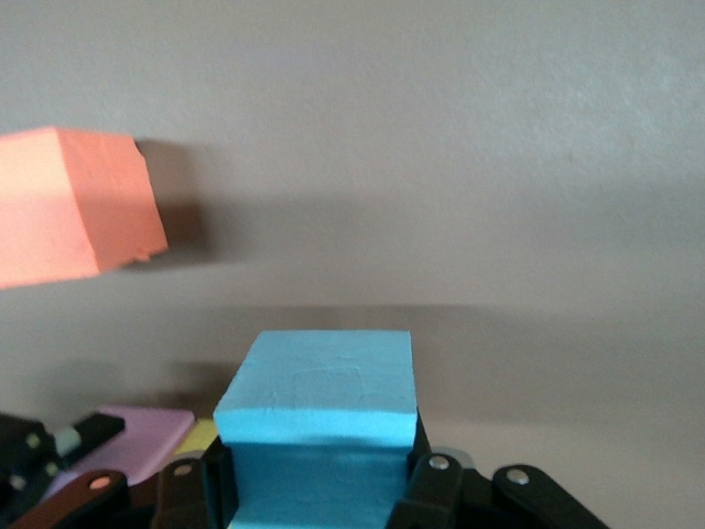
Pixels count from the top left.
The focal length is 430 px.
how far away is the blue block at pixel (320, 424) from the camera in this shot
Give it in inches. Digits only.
4.7
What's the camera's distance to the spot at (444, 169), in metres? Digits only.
0.212
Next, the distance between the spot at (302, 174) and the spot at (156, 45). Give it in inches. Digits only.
3.8
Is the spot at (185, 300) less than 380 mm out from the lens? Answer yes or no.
yes
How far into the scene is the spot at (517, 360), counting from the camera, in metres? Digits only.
0.230
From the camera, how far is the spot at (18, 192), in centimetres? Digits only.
17.6
